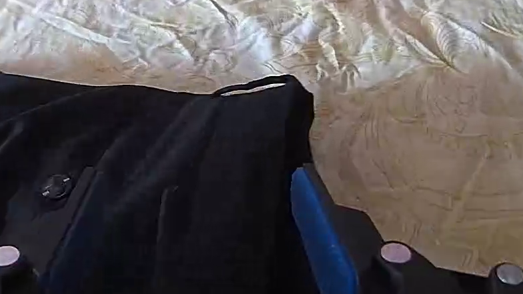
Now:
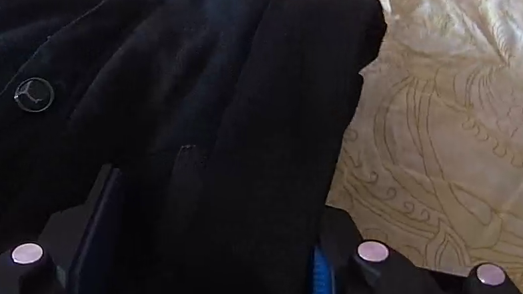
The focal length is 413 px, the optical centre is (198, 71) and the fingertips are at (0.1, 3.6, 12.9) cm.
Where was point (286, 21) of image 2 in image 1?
[231, 125]
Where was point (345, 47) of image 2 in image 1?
[277, 138]
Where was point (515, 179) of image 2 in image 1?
[471, 164]
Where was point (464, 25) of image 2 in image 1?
[407, 44]
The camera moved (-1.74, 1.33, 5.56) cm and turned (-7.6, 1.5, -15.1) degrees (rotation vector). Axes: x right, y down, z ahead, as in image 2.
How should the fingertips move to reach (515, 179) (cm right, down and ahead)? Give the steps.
Match in image 1: (471, 164)
Lens distortion: too large to triangulate
Depth by eye ≈ 14.7 cm
Right of the camera ≈ 15.0 cm
Down from the camera ≈ 5.1 cm
From the fingertips = (right, down, depth) − fingertips = (15.0, 5.1, 14.7) − (0.1, 3.6, 12.9) = (14.9, 1.5, 1.8) cm
Between the fingers? no
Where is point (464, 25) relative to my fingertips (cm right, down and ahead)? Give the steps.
Match in image 1: (407, 44)
Lens distortion: too large to triangulate
Depth by eye ≈ 22.3 cm
Right of the camera ≈ 17.0 cm
Down from the camera ≈ -3.0 cm
From the fingertips = (right, down, depth) − fingertips = (17.0, -3.0, 22.3) − (0.1, 3.6, 12.9) = (16.9, -6.6, 9.4) cm
Between the fingers? no
